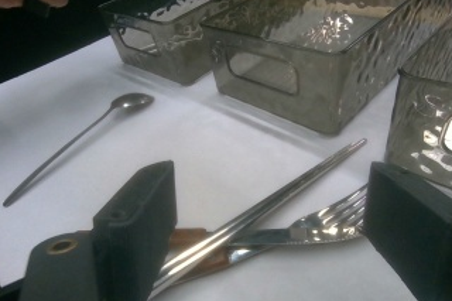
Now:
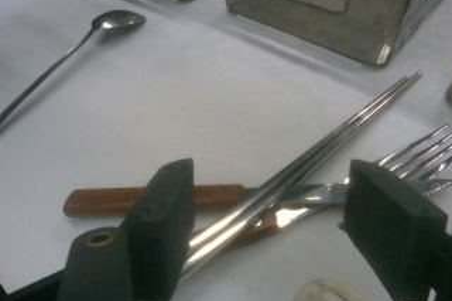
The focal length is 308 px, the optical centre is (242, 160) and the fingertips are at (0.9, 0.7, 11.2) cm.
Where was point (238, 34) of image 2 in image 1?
[223, 110]
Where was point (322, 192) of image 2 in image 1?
[269, 236]
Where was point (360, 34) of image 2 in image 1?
[313, 110]
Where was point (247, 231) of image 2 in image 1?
[204, 263]
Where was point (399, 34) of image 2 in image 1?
[340, 110]
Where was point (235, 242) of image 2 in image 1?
[194, 271]
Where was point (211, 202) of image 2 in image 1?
[178, 242]
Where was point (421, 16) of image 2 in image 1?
[367, 94]
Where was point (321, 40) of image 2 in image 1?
[287, 114]
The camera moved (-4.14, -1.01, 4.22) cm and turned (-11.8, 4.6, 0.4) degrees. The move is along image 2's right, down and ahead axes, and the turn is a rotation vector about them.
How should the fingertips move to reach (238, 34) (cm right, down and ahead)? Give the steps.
Same point in image 1: (223, 110)
Lens distortion: small
Without the rotation = (223, 110) rotated by (11.8, -4.6, -0.4) degrees = (195, 41)
Shift in x = 195 - 238 = -43 px
Pixels from centre = 195 - 242 = -47 px
Depth = (focal length * move right - pixels from centre * move ahead) / shift = (308 * (-4.14) - (-47) * 4.22) / (-43) = (-1275.12 - (-198.34)) / (-43) = -1076.78 / (-43) = 25.0 cm
Right of the camera = (x - centre x) * depth / focal length = (238 - 242) * 25.0 / 308 = -0.3 cm
Down from the camera = (y - centre y) * depth / focal length = (34 - 160) * 25.0 / 308 = -10.2 cm
Offset = (right, down, depth) - fingertips = (-0.3, -10.2, 25.0) - (0.9, 0.7, 11.2) = (-1.2, -10.9, 13.8) cm
If I closed now, would that point be between the fingertips? no
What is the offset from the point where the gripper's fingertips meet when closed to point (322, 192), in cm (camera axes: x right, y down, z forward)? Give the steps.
Same point in image 1: (269, 236)
Lens distortion: small
Without the rotation = (269, 236) rotated by (11.8, -4.6, -0.4) degrees = (244, 171)
Shift in x = 244 - 322 = -78 px
Pixels from centre = 244 - 242 = 2 px
Depth = (focal length * move right - pixels from centre * move ahead) / shift = (308 * (-4.14) - 2 * 4.22) / (-78) = (-1275.12 - 8.44) / (-78) = -1283.56 / (-78) = 16.5 cm
Right of the camera = (x - centre x) * depth / focal length = (322 - 242) * 16.5 / 308 = 4.3 cm
Down from the camera = (y - centre y) * depth / focal length = (192 - 160) * 16.5 / 308 = 1.7 cm
Offset = (right, down, depth) - fingertips = (4.3, 1.7, 16.5) - (0.9, 0.7, 11.2) = (3.4, 1.0, 5.3) cm
If I closed now, would that point be between the fingertips? no
